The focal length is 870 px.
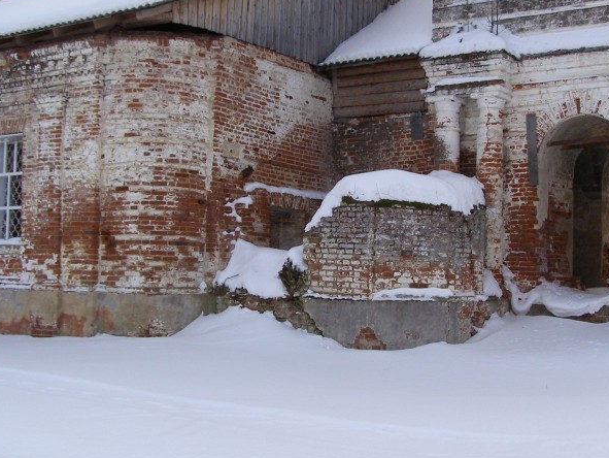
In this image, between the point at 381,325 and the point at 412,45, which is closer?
the point at 381,325

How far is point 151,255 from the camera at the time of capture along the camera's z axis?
11707mm

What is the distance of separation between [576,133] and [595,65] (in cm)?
143

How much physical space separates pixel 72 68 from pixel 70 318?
3.52m

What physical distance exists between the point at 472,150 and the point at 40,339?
6.45 meters

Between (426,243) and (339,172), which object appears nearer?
(426,243)

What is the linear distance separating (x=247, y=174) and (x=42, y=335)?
3.67m

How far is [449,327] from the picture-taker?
1043 cm

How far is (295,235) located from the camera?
45.5ft

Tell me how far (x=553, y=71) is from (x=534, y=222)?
206cm

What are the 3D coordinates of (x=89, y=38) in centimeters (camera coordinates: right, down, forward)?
(-302, -267, 1232)

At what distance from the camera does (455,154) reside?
12.0 metres

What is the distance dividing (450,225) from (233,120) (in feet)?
11.9

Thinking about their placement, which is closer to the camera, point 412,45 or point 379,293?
point 379,293

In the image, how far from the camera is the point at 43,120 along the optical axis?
12776 mm

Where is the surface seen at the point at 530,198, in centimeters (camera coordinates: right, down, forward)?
(307, -41, 1173)

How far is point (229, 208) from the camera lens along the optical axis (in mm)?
12320

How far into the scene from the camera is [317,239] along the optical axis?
10917 millimetres

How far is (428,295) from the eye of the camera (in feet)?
34.3

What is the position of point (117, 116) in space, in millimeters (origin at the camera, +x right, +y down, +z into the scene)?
(-2544, -1543, 11996)

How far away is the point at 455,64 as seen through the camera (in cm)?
1192
